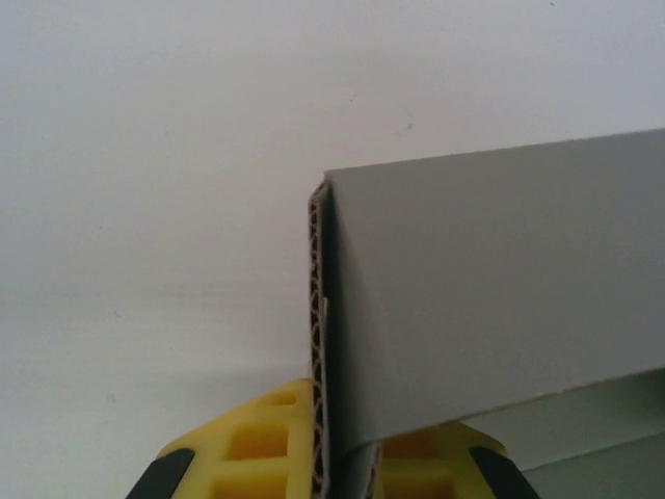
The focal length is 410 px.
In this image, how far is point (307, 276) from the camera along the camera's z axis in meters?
0.213

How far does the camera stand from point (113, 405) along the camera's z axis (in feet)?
0.592

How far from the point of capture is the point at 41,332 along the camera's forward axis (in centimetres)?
18.2

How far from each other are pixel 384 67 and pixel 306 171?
9.0 cm

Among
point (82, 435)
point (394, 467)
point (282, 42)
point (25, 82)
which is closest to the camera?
point (394, 467)

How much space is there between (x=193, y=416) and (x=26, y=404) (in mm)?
70

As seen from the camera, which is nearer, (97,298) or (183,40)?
(97,298)

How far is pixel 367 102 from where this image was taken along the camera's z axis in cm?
24.6

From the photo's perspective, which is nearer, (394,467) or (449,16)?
(394,467)

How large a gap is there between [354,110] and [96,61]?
0.144 meters

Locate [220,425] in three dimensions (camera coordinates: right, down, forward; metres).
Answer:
(-0.019, 0.030, 0.070)

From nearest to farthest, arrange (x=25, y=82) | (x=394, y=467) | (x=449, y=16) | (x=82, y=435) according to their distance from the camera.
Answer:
(x=394, y=467)
(x=82, y=435)
(x=25, y=82)
(x=449, y=16)

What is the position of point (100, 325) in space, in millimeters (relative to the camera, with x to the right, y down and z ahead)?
(-106, 35, 187)

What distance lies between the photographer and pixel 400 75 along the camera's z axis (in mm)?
256

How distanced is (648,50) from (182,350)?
39.3 centimetres

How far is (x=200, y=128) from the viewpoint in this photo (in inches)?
8.67

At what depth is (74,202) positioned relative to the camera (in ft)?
0.649

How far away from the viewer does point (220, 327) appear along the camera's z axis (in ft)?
0.650

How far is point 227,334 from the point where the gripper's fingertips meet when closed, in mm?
117

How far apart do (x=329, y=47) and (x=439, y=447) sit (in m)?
0.243

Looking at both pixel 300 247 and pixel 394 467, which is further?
pixel 300 247

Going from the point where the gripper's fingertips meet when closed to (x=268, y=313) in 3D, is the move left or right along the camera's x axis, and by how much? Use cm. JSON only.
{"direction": "left", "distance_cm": 3.2}

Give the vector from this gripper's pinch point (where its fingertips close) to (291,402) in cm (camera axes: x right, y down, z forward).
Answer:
(-0.9, -0.4, -1.3)

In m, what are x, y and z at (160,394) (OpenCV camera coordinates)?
(-0.077, 0.066, 0.186)

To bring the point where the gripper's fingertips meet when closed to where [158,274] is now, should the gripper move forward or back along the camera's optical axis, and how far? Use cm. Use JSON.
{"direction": "forward", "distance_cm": 10.5}

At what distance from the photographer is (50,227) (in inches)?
7.59
